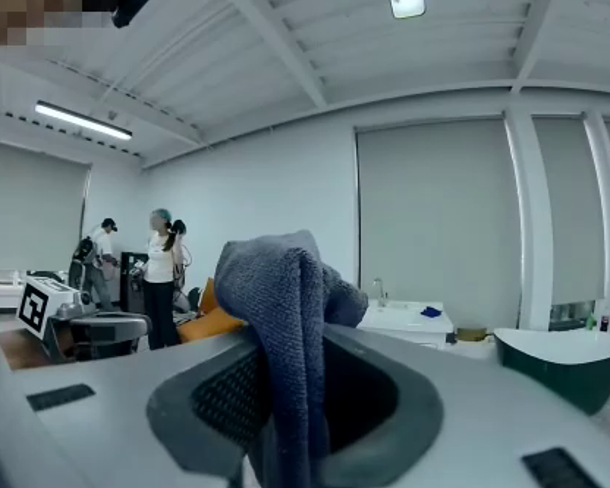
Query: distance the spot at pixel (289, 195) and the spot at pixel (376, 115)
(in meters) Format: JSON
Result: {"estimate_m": 1.22}
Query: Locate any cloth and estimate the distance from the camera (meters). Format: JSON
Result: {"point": [280, 307], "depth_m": 0.10}
